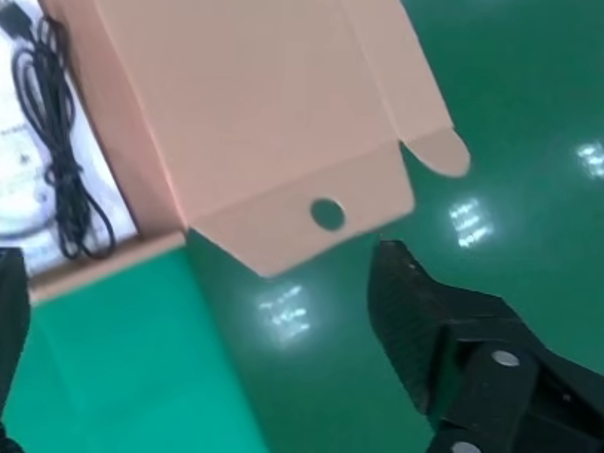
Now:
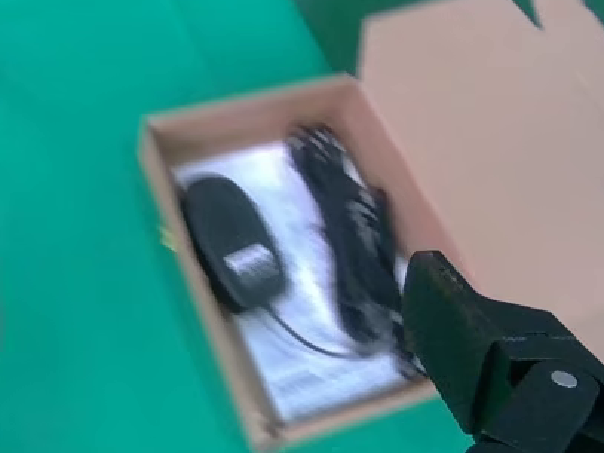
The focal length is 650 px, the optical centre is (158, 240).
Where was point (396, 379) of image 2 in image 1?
[56, 260]
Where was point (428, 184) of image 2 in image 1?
[109, 17]
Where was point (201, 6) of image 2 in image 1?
out of view
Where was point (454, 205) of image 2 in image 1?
[140, 47]
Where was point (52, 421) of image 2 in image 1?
out of view
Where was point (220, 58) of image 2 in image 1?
out of view
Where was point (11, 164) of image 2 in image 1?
out of view
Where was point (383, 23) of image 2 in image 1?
out of view
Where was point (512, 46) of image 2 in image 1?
out of view
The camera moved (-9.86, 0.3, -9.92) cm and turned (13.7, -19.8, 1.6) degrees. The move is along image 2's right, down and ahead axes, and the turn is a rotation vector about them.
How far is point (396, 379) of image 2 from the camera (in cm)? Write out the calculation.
Same point in image 1: (56, 260)
Lens distortion: small
Without the rotation = (56, 260) rotated by (-13.7, 19.8, -1.6) degrees = (287, 422)
Shift in x = 287 - 396 = -109 px
Pixels from centre = 287 - 158 = 129 px
Depth = (focal length * move right - pixels from centre * move ahead) / shift = (650 * (-9.86) - 129 * (-9.92)) / (-109) = (-6409 - (-1279.68)) / (-109) = -5129.32 / (-109) = 47.1 cm
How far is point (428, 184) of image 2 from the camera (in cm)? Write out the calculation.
Same point in image 1: (109, 17)
Lens distortion: small
Without the rotation = (109, 17) rotated by (-13.7, 19.8, -1.6) degrees = (332, 176)
Shift in x = 332 - 428 = -96 px
Pixels from centre = 332 - 158 = 174 px
Depth = (focal length * move right - pixels from centre * move ahead) / shift = (650 * (-9.86) - 174 * (-9.92)) / (-96) = (-6409 - (-1726.08)) / (-96) = -4682.92 / (-96) = 48.8 cm
